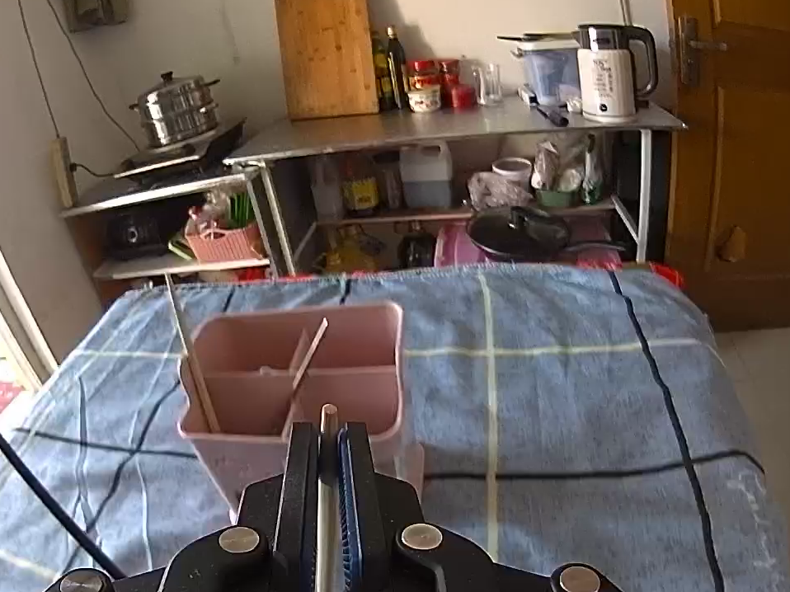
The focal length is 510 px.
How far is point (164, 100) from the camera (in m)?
1.403
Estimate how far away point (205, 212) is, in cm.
149.7
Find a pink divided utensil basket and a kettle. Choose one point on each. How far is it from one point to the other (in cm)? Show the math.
Pink divided utensil basket: pixel (245, 350), depth ≈ 38.0 cm
Kettle: pixel (612, 94), depth ≈ 97.4 cm
Offset in the image plane ≈ 91.5 cm
Depth offset = 97.4 - 38.0 = 59.4 cm
Distance = sqrt(offset in the image plane^2 + depth offset^2) = sqrt(91.5^2 + 59.4^2) = 109.1 cm
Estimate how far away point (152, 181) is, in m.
1.436
